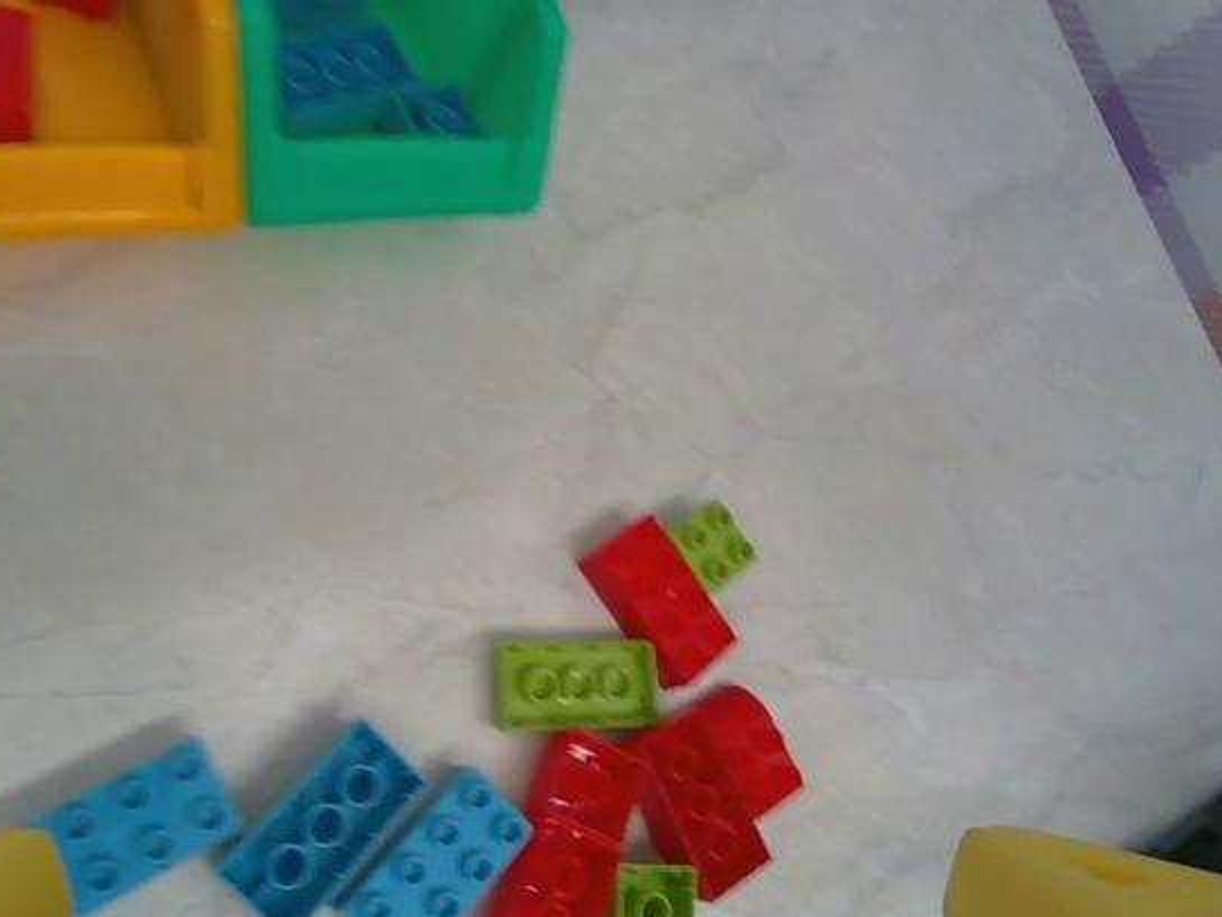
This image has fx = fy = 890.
Measured against the blue lego at pixel (160, 814), the lime brick at pixel (553, 684) falls to the right in the image.
The blue brick at pixel (290, 866) is the target; the vertical direction the lime brick at pixel (553, 684) needs to travel in the image is down.
If the robot picked up the lime brick at pixel (553, 684), it would carry it to the blue brick at pixel (290, 866) by moving it to the left in the frame.
